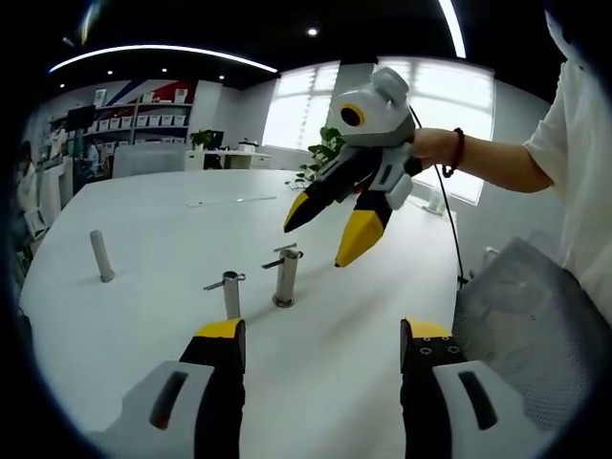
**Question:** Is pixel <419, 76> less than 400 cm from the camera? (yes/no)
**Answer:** yes

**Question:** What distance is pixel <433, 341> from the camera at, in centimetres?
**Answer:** roughly 7.5 cm

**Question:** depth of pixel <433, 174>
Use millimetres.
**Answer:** roughly 2131 mm

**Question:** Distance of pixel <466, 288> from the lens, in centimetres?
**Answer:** roughly 30.4 cm

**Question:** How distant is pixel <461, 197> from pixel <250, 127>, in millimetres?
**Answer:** roughly 4697 mm

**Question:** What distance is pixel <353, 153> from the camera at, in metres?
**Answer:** roughly 0.212 m

